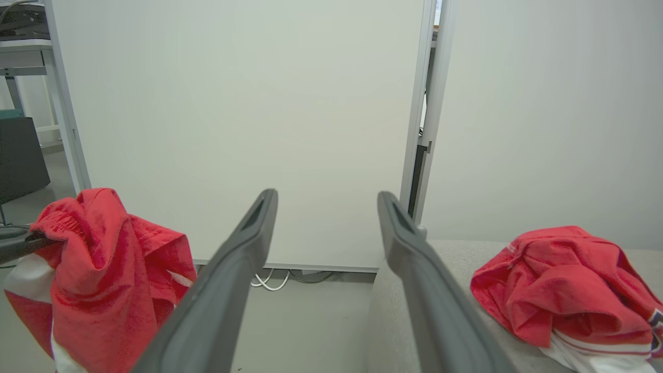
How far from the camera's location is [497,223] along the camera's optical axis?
754 millimetres

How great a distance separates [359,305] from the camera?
30.65 inches

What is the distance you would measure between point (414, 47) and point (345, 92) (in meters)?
0.197

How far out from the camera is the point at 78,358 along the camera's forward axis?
0.187 m

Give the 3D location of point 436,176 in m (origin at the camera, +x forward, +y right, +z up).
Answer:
(0.714, 0.306, 0.025)

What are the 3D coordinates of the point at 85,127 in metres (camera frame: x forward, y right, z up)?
(0.710, -0.708, 0.170)

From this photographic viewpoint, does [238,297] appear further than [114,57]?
No

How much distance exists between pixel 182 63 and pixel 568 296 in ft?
2.755

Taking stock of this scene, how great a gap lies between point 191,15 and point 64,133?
0.509 metres

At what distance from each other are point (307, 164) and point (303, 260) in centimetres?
32.7

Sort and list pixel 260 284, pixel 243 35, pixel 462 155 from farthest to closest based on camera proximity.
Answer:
pixel 260 284, pixel 462 155, pixel 243 35

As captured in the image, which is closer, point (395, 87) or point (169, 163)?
point (395, 87)

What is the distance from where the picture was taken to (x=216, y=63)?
64.1cm

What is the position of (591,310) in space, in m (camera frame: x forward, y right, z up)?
(0.194, 0.215, -0.103)

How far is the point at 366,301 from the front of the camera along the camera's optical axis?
0.795 meters

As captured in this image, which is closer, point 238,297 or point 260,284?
point 238,297

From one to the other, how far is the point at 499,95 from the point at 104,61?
103.8 centimetres

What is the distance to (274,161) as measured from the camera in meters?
0.722

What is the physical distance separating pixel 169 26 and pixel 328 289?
2.871 feet

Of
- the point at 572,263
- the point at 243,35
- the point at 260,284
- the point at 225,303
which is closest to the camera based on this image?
the point at 225,303

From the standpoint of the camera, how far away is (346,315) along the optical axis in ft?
2.429

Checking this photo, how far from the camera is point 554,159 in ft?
2.227

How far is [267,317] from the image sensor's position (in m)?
0.726
